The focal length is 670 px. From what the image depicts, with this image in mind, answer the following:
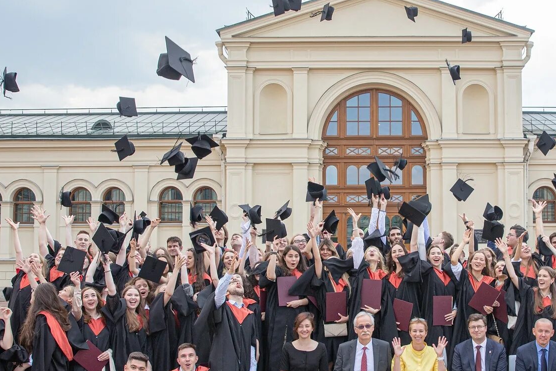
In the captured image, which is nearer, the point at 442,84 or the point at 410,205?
the point at 410,205

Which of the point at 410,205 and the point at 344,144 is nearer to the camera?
the point at 410,205

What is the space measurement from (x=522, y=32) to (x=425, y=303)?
17.6 m

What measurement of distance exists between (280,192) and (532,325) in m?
16.5

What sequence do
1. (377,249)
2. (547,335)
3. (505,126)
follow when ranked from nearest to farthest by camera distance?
1. (547,335)
2. (377,249)
3. (505,126)

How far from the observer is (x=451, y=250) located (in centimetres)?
962

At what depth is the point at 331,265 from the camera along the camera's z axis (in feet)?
26.0

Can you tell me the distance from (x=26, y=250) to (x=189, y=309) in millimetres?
20875

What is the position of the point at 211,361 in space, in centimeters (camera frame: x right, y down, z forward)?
(-67, 179, 687)

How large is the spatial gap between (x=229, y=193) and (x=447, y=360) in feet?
53.7

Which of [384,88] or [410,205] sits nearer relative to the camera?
[410,205]

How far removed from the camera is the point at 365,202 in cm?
2363

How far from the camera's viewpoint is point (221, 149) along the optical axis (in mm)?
24987

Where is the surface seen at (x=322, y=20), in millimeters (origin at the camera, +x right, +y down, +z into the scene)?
(1391, -5016, 20698)

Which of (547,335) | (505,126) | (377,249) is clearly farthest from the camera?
(505,126)

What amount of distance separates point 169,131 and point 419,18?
11.3m

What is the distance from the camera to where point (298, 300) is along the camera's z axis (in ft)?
25.1

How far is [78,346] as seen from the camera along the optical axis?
267 inches

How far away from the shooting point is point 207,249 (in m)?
7.44

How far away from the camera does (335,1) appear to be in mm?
23649

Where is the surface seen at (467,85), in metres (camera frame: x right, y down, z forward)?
(6.73, -3.55, 23.29)

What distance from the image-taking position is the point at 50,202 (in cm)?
2671

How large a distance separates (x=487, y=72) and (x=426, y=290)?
1722cm
